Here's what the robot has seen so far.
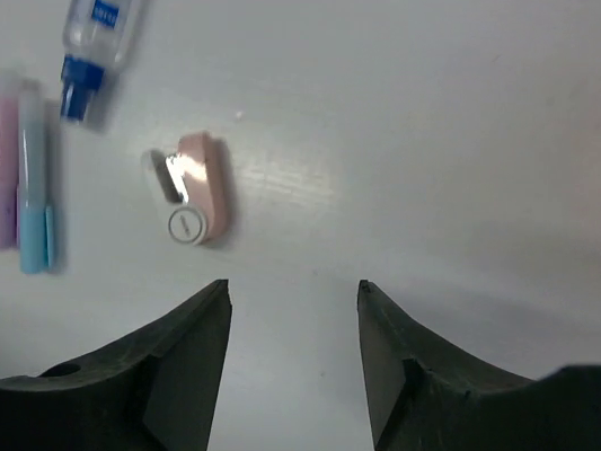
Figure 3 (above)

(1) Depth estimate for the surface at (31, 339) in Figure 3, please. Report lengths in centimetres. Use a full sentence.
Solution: From the look of it, the surface at (31, 339) in Figure 3 is 30.6 cm from the camera.
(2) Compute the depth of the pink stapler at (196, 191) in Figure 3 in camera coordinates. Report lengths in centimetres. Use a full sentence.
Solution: The distance from the camera to the pink stapler at (196, 191) in Figure 3 is 25.9 cm.
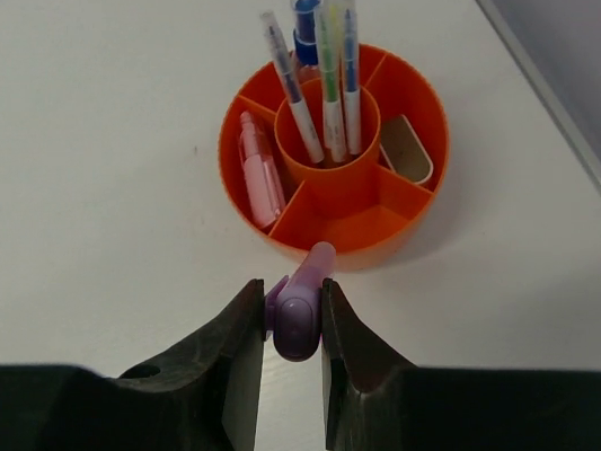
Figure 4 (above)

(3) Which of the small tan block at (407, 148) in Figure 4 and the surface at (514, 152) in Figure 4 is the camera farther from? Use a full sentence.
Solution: Of the small tan block at (407, 148) in Figure 4 and the surface at (514, 152) in Figure 4, the one farther from the camera is the surface at (514, 152) in Figure 4.
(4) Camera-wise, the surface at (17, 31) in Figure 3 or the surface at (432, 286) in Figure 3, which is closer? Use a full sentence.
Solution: In the depth comparison of the surface at (17, 31) in Figure 3 and the surface at (432, 286) in Figure 3, the closer one is the surface at (432, 286) in Figure 3.
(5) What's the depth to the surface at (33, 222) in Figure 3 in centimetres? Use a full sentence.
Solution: The depth of the surface at (33, 222) in Figure 3 is 28.6 cm.
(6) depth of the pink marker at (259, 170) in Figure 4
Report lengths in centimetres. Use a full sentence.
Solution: From the lens, the pink marker at (259, 170) in Figure 4 is about 28.9 cm away.
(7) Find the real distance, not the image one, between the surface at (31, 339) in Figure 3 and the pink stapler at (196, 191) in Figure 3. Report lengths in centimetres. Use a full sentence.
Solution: distance from the surface at (31, 339) in Figure 3 to the pink stapler at (196, 191) in Figure 3 is roughly 16.7 cm
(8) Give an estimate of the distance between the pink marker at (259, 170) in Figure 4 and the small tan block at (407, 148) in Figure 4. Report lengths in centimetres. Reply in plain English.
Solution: Straight-line distance, the pink marker at (259, 170) in Figure 4 to the small tan block at (407, 148) in Figure 4: 10.3 cm.
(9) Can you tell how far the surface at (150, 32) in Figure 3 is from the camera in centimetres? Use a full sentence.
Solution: The image puts the surface at (150, 32) in Figure 3 at a depth of 28.6 cm.
